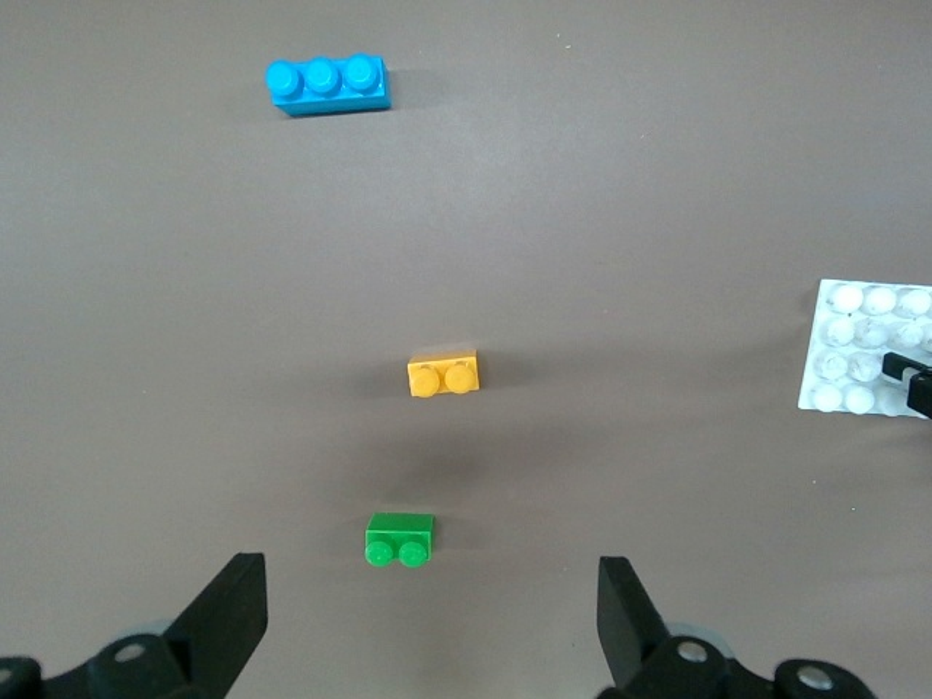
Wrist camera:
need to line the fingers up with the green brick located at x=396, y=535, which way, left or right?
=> Hmm, left.
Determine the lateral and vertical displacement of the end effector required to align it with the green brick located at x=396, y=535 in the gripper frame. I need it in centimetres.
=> Move 6.2 cm to the left and 14.4 cm down.
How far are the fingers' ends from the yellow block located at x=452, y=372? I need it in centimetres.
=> It's 34.7 cm.
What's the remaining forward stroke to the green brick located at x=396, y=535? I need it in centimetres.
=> 37.0 cm.
